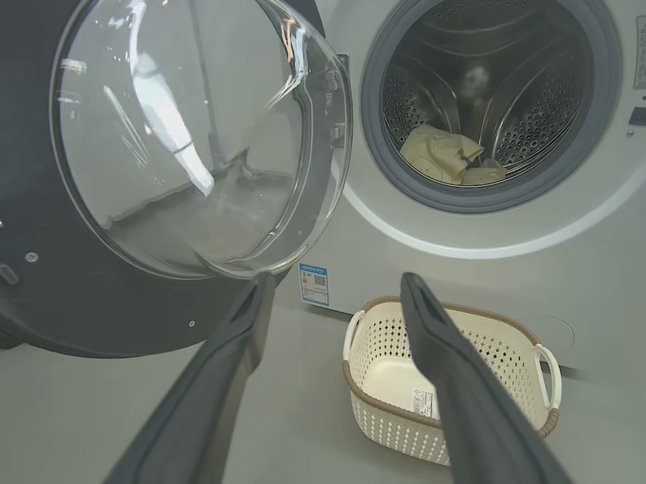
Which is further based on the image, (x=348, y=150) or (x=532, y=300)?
(x=532, y=300)

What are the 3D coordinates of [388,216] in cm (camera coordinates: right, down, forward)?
(11.9, -4.5, 59.7)

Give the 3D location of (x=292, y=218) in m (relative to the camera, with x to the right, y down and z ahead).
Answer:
(-0.041, -0.031, 0.437)

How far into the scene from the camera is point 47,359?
0.712 metres

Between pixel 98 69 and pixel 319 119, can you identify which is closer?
pixel 98 69

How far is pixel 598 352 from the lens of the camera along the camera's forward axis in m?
0.550

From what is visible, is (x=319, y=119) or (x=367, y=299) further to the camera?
(x=367, y=299)

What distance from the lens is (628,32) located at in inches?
13.45

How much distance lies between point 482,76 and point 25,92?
2.500 feet

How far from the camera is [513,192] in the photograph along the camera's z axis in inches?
19.22

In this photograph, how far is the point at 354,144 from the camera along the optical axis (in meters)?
0.551

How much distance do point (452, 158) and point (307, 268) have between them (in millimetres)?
374

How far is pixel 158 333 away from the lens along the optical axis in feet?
1.103

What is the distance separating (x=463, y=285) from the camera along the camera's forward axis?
590 millimetres

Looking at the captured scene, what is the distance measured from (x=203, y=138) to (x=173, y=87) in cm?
4.7

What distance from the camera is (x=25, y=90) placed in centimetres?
19.7

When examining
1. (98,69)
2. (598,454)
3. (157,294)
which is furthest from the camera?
(598,454)

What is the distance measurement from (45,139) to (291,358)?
0.578 m

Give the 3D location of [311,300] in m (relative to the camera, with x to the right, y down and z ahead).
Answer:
(-0.026, 0.137, 0.777)

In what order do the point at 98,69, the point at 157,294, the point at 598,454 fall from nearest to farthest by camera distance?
the point at 98,69 < the point at 157,294 < the point at 598,454

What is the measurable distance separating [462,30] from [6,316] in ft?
2.671

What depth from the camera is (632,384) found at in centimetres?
58.2

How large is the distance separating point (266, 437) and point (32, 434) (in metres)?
0.416
